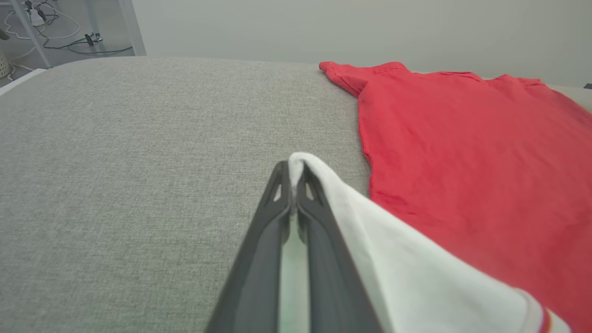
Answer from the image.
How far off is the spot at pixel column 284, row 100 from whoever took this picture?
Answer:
Approximately 0.258m.
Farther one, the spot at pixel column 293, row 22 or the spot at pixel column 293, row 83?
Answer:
The spot at pixel column 293, row 22.
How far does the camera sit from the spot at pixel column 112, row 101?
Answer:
Approximately 0.238m.
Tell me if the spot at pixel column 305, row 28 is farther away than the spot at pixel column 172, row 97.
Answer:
Yes.
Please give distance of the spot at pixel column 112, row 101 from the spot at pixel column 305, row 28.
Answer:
Approximately 0.432m.
